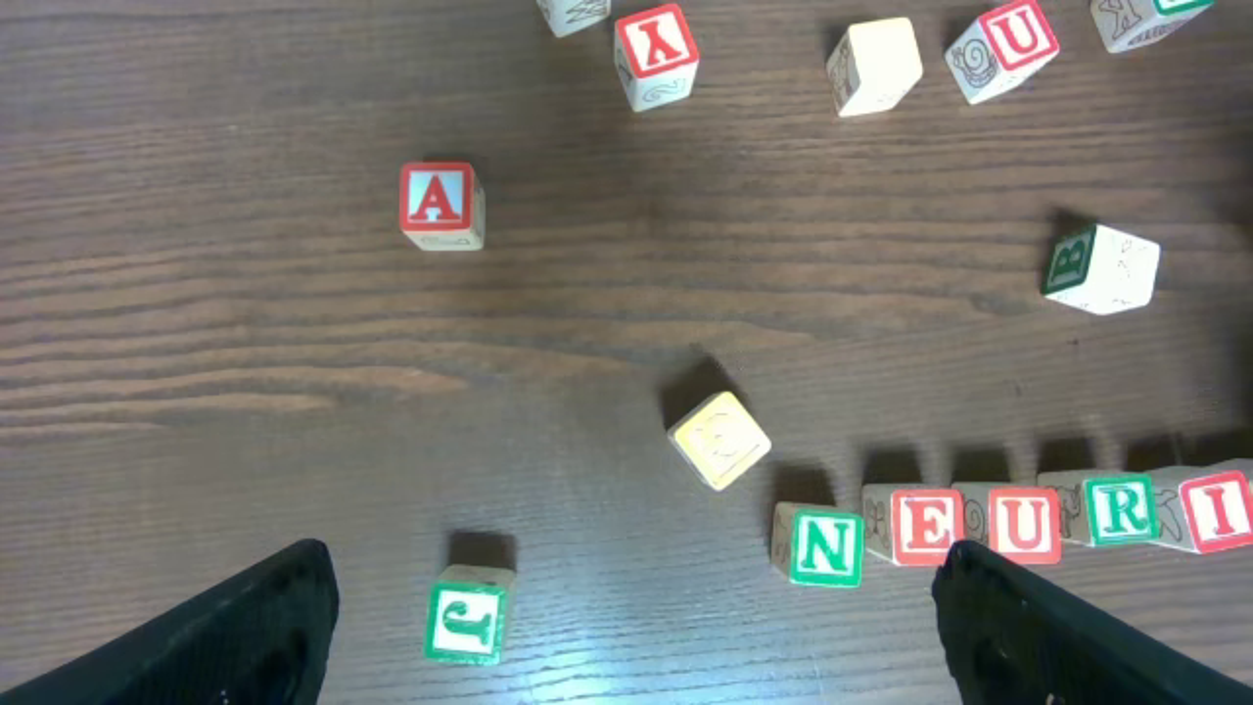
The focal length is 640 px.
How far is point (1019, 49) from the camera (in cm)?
28.5
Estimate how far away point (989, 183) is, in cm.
31.1
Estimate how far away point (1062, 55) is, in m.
0.320
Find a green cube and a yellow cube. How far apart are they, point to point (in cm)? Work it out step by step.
Green cube: at (466, 621), depth ≈ 24.8 cm
Yellow cube: at (719, 435), depth ≈ 26.1 cm
Offset in the image plane ≈ 12.3 cm
Depth offset = 26.1 − 24.8 = 1.3 cm
Distance = √(offset in the image plane² + depth offset²) = √(12.3² + 1.3²) = 12.4 cm
